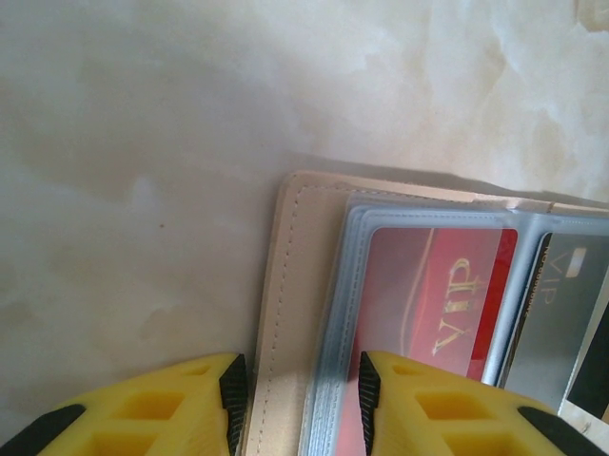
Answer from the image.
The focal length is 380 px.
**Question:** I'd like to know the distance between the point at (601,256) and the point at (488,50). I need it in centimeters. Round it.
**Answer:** about 10 centimeters

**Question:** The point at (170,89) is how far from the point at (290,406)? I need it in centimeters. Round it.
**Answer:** about 8 centimeters

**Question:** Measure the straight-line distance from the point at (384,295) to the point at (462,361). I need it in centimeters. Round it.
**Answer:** about 4 centimeters

